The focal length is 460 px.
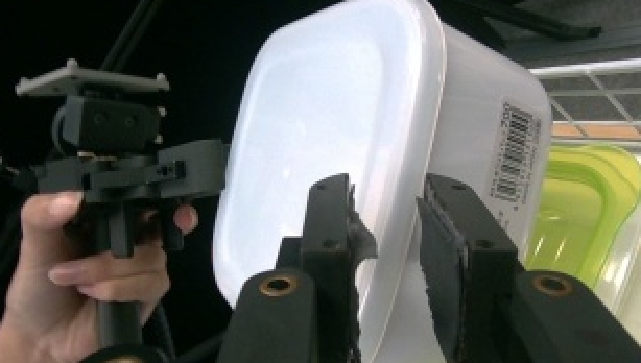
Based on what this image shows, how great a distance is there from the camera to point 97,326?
27.6 cm

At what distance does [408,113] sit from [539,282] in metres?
0.04

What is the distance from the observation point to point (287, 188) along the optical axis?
16.0 centimetres

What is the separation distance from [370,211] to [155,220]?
20.6cm

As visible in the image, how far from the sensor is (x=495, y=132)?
12.7 cm

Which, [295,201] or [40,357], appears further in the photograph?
[40,357]

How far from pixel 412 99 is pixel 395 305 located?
46mm

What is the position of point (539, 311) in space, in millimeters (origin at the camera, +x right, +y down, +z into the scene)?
(31, 19, 62)

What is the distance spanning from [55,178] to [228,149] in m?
0.11

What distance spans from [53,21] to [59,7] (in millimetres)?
34

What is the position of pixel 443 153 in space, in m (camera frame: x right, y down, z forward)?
(0.030, -0.007, 0.109)

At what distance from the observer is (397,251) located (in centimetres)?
9.8

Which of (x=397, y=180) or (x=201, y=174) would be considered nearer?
(x=397, y=180)

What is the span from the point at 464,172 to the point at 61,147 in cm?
25.3

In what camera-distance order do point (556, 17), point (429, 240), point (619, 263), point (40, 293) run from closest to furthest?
1. point (429, 240)
2. point (619, 263)
3. point (40, 293)
4. point (556, 17)

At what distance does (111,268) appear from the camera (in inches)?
10.18

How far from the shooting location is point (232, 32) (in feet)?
3.77

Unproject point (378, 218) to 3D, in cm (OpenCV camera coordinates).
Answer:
(1.3, 0.8, 9.8)

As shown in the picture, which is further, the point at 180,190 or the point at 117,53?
the point at 117,53

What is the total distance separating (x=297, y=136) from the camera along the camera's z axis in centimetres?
15.9

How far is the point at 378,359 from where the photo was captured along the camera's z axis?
0.10m

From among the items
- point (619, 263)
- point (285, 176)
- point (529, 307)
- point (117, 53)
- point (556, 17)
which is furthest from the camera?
point (556, 17)

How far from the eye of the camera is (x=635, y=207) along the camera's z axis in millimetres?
130
